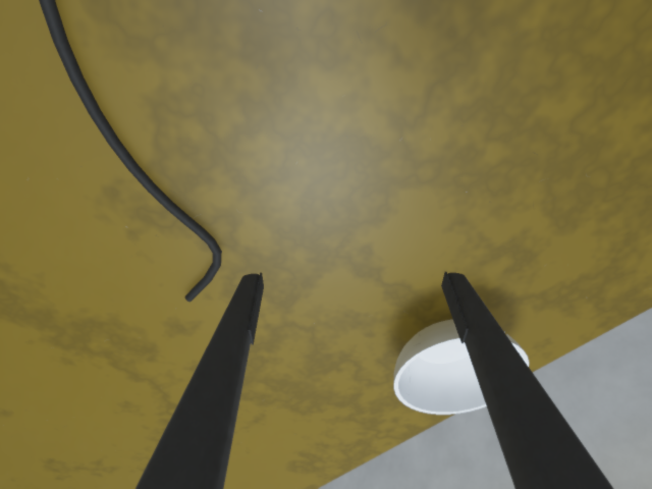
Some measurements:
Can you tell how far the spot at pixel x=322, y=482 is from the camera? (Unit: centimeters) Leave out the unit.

48.7

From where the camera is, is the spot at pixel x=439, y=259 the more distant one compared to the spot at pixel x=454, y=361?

No

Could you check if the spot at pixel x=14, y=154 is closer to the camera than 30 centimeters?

Yes

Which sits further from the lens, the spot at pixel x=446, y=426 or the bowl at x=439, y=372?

spot at pixel x=446, y=426

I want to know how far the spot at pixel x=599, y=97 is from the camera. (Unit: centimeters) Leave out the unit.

20.1

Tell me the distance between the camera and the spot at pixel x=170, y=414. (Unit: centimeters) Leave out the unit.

37.4

